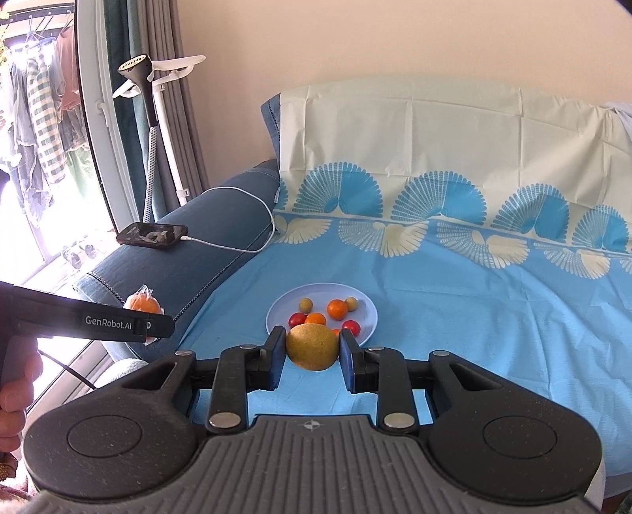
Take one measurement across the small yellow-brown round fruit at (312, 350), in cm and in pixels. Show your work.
True span ≈ 2.0 cm
Edge pixels: (312, 323), (312, 370)
Apparent span = 370 − 323 = 47 px
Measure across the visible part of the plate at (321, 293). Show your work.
True span ≈ 19.2 cm
Edge pixels: (272, 304), (377, 317)
Apparent span = √((377 − 272)² + (317 − 304)²) = 106 px
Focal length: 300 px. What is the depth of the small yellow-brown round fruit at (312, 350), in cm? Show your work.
Distance from the camera = focal length × true span ÷ apparent span = 300 × 2.0 ÷ 47 = 12.8 cm
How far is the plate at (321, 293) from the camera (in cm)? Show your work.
Distance from the camera = focal length × true span ÷ apparent span = 300 × 19.2 ÷ 106 = 54.3 cm
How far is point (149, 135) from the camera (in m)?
0.78
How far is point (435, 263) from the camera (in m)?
0.63
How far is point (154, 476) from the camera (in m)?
0.04
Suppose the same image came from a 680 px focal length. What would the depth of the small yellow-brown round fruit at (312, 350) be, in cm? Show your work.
Distance from the camera = focal length × true span ÷ apparent span = 680 × 2.0 ÷ 47 = 28.9 cm
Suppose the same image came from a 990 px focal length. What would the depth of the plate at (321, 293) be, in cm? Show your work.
Distance from the camera = focal length × true span ÷ apparent span = 990 × 19.2 ÷ 106 = 179.3 cm
